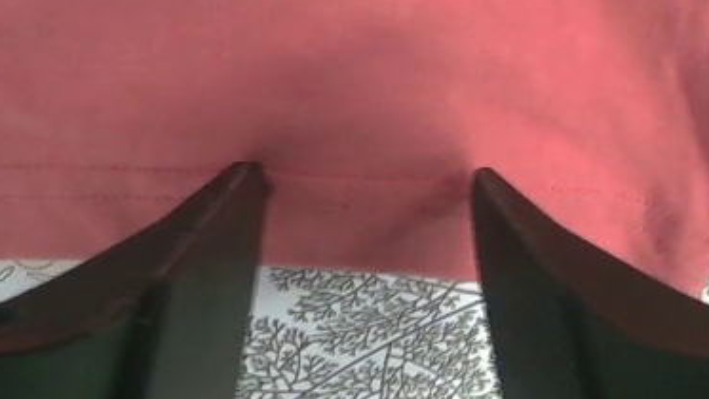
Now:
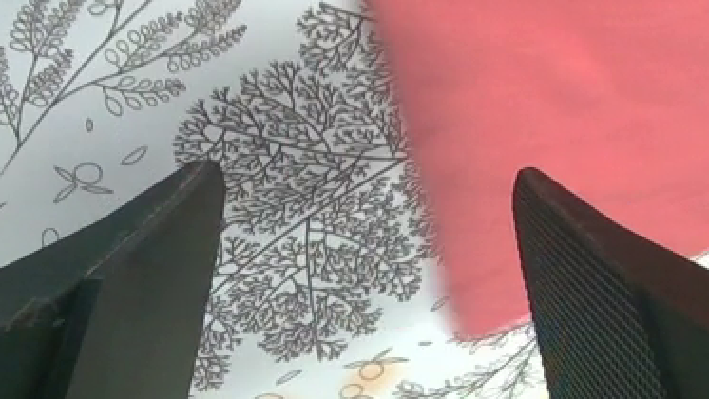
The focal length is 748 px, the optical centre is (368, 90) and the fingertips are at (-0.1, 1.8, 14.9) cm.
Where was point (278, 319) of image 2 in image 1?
out of view
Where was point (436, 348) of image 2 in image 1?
out of view
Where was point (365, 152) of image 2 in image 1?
[458, 284]
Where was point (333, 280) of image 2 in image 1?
out of view
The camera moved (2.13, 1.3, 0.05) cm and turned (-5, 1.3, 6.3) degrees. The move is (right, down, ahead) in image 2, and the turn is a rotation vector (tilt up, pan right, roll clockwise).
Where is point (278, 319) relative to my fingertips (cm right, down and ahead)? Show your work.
Same point in image 1: out of view, so can't triangulate
Estimated depth: about 19.2 cm
Right of the camera = (x - centre x) * depth / focal length = (278 - 368) * 19.2 / 748 = -2.3 cm
Down from the camera = (y - centre y) * depth / focal length = (319 - 90) * 19.2 / 748 = 5.9 cm
From the fingertips = (right, down, depth) - fingertips = (-2.3, 5.9, 19.2) - (-0.1, 1.8, 14.9) = (-2.2, 4.1, 4.3) cm
Between the fingers? no
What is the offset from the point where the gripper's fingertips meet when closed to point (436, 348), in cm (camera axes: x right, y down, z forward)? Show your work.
Same point in image 1: out of view, so can't triangulate
Estimated depth: about 20.8 cm
Right of the camera = (x - centre x) * depth / focal length = (436 - 368) * 20.8 / 748 = 1.9 cm
Down from the camera = (y - centre y) * depth / focal length = (348 - 90) * 20.8 / 748 = 7.2 cm
From the fingertips = (right, down, depth) - fingertips = (1.9, 7.2, 20.8) - (-0.1, 1.8, 14.9) = (2.0, 5.4, 5.9) cm
Between the fingers? no
